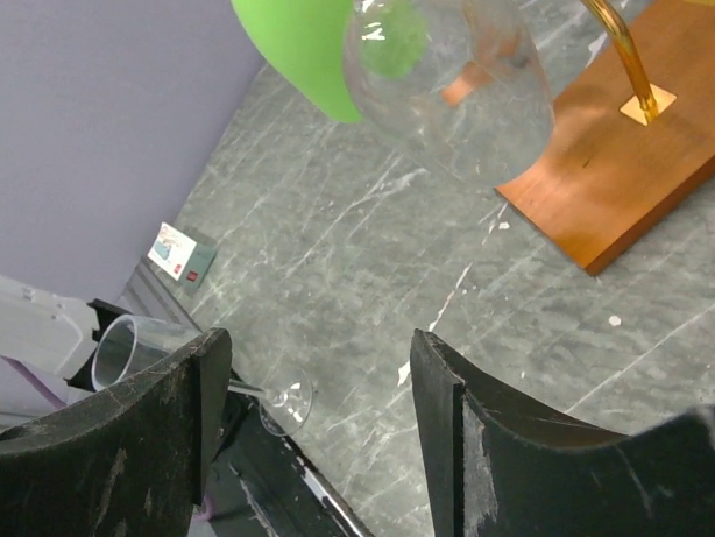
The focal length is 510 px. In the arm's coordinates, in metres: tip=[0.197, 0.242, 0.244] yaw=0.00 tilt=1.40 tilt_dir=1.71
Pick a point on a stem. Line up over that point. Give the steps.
Stem: at (644, 98)
Going straight down, the gripper lands at: (575, 442)
Error right in the image ≈ 0.096 m
Error up in the image ≈ 0.200 m
Image right, in the arm's axes = (cos(yaw), sin(yaw)) = (cos(0.00), sin(0.00)) = (1.000, 0.000)
Image up, in the arm's axes = (-sin(yaw), cos(yaw)) = (0.000, 1.000)
Move = error right · image right + error up · image up = 0.096 · (1.000, 0.000) + 0.200 · (0.000, 1.000) = (0.096, 0.200) m
Goal = tip + move = (0.197, 0.242) + (0.096, 0.200) = (0.293, 0.442) m
Distance to move = √(0.096² + 0.200²) = 0.222 m
Lined up before the move (within 0.02 m)? 0.222 ≥ 0.02, so no
